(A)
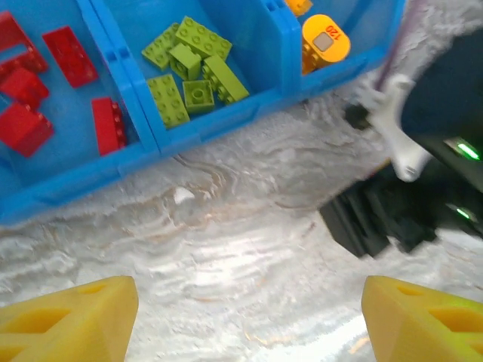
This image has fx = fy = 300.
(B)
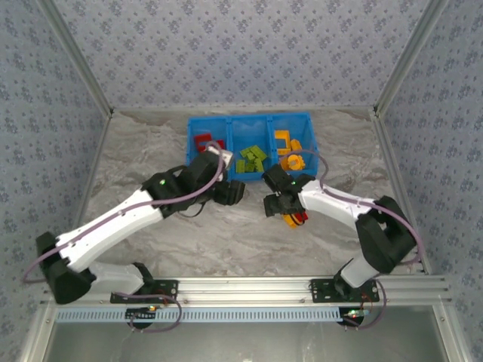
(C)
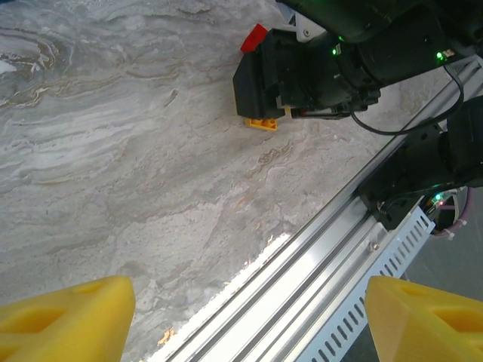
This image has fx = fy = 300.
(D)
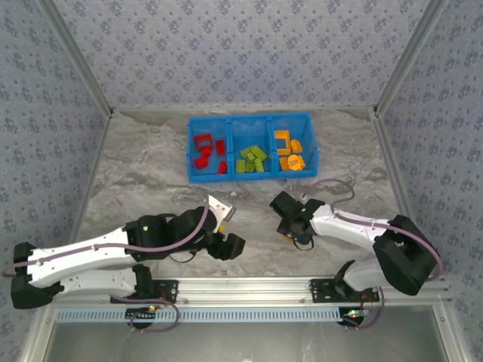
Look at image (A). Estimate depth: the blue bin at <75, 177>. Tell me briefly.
Estimated at 26.1 cm.
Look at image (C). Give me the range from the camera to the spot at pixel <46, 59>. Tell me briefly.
Estimated at 27.2 cm.
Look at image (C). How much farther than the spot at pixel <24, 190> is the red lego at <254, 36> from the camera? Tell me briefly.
Roughly 9.2 cm.
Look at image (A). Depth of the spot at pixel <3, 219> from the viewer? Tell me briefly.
About 24.9 cm from the camera.
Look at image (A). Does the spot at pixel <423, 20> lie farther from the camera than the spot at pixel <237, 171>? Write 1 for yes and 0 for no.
1
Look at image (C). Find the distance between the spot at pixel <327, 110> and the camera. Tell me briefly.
I'd estimate 26.1 cm.
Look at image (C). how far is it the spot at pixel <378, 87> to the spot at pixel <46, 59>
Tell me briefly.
My estimate is 29.1 cm.
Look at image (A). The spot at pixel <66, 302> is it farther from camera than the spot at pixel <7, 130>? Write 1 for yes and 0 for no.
0
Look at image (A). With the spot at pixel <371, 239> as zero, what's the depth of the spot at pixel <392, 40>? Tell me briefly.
The spot at pixel <392, 40> sits 11.7 cm further back.
